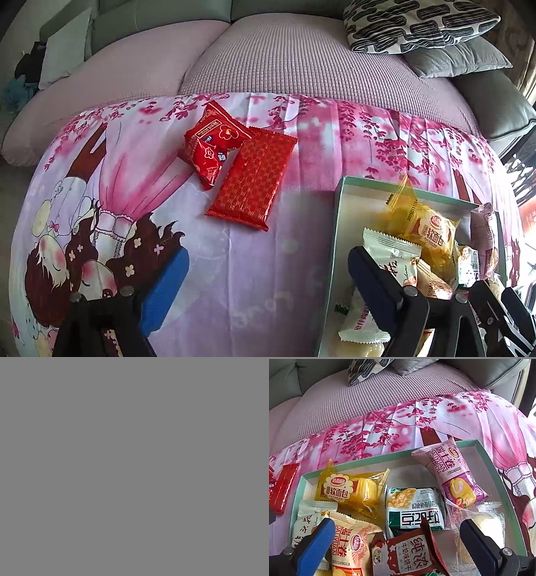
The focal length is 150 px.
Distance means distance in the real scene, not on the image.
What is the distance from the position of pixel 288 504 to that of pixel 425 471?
251mm

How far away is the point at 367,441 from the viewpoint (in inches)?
10.62

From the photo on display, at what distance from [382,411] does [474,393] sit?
246 millimetres

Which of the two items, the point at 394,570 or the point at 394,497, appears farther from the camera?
the point at 394,497

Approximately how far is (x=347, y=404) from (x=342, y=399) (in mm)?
36

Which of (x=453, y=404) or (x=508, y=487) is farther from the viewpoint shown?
(x=453, y=404)

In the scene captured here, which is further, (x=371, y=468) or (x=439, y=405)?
(x=439, y=405)

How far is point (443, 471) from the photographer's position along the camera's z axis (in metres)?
0.164

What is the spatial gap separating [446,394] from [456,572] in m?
0.369

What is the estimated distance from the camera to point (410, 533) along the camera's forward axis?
131mm

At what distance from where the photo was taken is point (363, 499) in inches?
6.29

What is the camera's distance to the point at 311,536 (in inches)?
2.87

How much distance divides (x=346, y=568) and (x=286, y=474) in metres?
0.250

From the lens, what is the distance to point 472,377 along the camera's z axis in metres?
0.387

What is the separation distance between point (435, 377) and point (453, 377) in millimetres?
60

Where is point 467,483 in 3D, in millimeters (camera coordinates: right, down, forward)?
(72, 17, 156)

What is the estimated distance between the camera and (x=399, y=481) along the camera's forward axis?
21.1 cm

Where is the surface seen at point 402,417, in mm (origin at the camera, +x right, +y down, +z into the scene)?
(2, -102, 298)

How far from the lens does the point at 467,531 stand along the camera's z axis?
87 mm

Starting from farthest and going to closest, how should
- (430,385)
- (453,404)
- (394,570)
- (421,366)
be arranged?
(421,366)
(430,385)
(453,404)
(394,570)

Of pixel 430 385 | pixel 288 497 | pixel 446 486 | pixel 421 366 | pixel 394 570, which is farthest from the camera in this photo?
pixel 421 366

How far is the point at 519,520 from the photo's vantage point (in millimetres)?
148

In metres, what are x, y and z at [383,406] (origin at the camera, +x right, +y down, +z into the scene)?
(-0.045, -0.151, 0.345)
